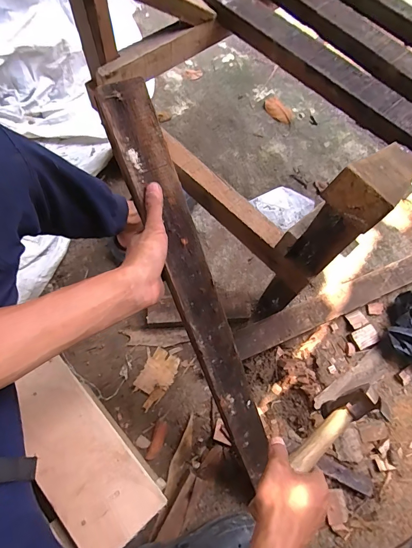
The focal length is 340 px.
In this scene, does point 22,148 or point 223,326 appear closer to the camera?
point 22,148

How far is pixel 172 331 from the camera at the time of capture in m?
0.786

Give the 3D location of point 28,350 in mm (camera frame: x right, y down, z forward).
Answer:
(-173, 75, 334)

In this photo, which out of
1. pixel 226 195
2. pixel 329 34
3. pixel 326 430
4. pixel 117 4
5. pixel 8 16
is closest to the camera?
pixel 326 430

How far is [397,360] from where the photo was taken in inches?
30.35

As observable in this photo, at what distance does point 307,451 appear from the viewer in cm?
40.2

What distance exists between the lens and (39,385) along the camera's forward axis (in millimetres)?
501

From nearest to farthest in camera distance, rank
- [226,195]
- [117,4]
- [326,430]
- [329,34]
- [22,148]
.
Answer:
[22,148], [326,430], [226,195], [329,34], [117,4]

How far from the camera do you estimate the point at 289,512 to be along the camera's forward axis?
0.323 m

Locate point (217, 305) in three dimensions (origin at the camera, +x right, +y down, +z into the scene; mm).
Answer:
(16, 46, 504)

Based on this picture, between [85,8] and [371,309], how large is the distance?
0.818 m

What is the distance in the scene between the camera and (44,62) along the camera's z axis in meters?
0.889

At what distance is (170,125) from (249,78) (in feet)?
1.015

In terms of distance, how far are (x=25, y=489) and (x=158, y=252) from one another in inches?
12.11

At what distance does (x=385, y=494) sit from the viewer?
0.680 meters

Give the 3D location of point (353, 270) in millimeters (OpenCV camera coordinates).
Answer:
(365, -10, 852)

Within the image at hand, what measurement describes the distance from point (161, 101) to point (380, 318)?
33.20 inches

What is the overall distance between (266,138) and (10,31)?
75.6 cm

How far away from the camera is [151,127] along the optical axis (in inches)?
16.09

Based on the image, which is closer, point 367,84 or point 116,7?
point 367,84

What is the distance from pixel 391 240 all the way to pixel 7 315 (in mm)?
876

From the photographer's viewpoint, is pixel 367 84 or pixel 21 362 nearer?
pixel 21 362

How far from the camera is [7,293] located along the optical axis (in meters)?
0.389
